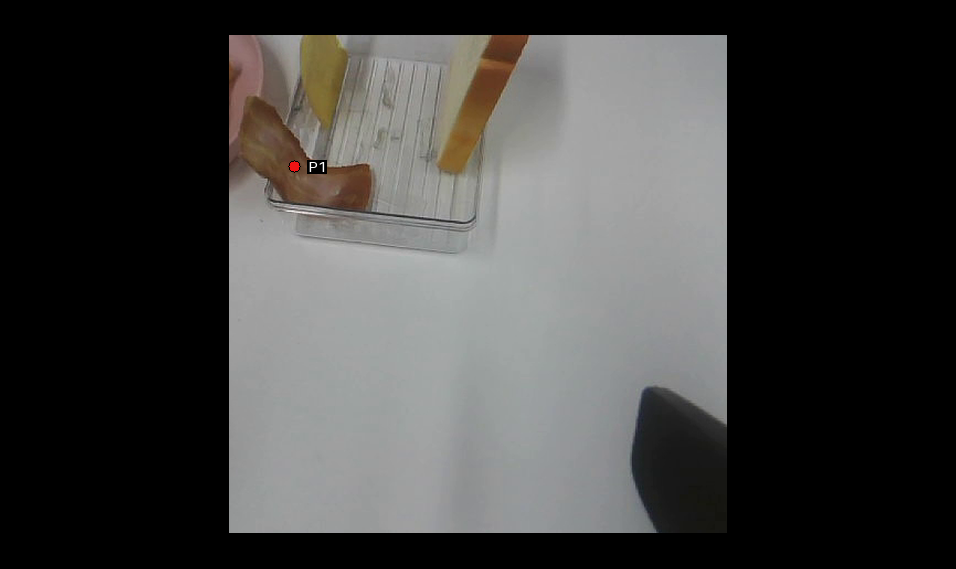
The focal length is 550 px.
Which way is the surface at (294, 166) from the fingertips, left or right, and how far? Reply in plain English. Probably 0.082 meters left.
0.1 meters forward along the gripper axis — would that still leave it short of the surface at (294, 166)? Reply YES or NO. YES.
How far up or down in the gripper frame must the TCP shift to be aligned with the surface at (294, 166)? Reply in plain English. 0.014 meters up in the tool frame.
